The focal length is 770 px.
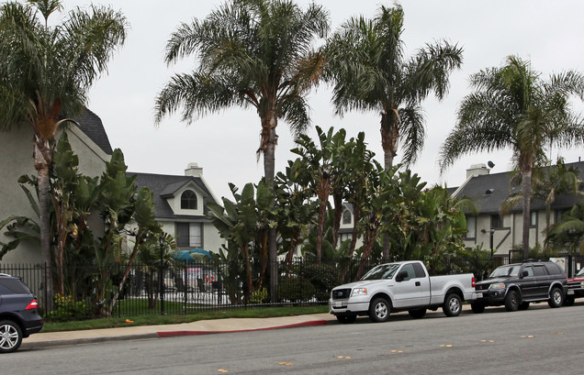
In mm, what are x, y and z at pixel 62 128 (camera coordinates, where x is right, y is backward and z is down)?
(-7584, -24945, -1945)

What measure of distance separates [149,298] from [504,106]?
1838cm

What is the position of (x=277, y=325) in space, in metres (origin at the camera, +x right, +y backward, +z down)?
(-0.41, -21.62, 3.85)

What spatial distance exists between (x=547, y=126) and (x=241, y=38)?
14.5m

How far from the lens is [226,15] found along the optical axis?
25778 millimetres

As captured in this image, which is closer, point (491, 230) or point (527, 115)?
point (527, 115)

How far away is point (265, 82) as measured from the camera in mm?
25190

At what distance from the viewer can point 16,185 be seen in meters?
24.9

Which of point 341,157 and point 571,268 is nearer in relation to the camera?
point 341,157

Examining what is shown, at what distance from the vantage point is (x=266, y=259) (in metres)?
26.2

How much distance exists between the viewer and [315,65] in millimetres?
25052

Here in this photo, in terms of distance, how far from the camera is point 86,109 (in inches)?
1033

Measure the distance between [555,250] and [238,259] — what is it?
2646 centimetres

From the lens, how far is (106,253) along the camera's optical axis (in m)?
23.1

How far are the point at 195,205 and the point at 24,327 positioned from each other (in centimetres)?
3158

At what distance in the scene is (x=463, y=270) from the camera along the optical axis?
3290 cm

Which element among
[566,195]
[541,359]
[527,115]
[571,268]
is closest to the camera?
[541,359]

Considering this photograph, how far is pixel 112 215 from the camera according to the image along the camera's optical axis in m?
23.2

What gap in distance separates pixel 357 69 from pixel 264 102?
329 cm

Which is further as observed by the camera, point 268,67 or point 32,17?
point 268,67

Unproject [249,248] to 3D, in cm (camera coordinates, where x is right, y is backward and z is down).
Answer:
(-147, -2630, 207)

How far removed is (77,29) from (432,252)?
1704 cm

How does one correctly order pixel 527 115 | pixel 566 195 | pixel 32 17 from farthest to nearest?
pixel 566 195, pixel 527 115, pixel 32 17
